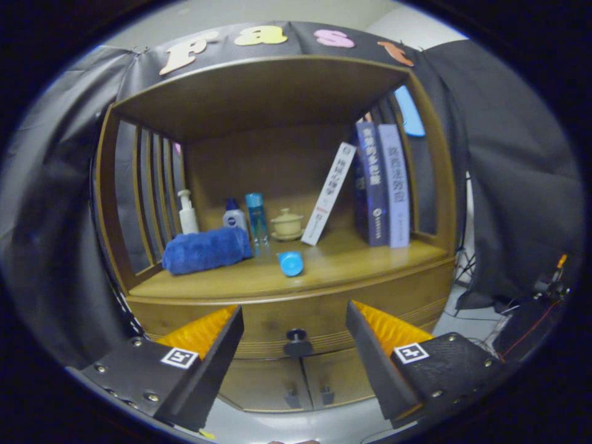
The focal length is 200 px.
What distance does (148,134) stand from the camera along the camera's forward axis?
1.050 feet

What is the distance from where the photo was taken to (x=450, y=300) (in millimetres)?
964

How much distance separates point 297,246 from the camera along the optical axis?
432mm

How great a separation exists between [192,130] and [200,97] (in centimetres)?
16.7

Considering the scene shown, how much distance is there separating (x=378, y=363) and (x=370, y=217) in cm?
31.4

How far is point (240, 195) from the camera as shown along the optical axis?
552 mm

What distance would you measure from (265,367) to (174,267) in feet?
0.791

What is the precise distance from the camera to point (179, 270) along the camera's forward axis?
11.81 inches

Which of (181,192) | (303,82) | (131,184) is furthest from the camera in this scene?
(131,184)

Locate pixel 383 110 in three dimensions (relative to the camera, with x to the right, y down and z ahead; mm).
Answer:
(197, -293, 362)

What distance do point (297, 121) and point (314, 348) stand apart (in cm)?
59.9

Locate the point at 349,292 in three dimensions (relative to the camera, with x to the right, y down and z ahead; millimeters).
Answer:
(66, 99, 227)

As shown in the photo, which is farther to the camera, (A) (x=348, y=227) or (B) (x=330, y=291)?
(A) (x=348, y=227)

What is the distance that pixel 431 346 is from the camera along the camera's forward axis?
5.8 cm

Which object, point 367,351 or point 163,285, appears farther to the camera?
point 163,285

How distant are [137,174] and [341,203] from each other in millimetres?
518

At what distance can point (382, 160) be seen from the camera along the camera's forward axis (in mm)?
318

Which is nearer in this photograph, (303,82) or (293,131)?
(303,82)

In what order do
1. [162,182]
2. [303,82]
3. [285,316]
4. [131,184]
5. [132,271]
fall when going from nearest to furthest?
[285,316] < [132,271] < [303,82] < [162,182] < [131,184]

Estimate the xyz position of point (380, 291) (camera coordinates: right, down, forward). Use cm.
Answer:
(10.9, 10.2, 23.1)

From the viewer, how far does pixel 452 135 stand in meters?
0.659

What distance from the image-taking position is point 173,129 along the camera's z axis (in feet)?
1.270

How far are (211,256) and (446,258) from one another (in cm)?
39.4
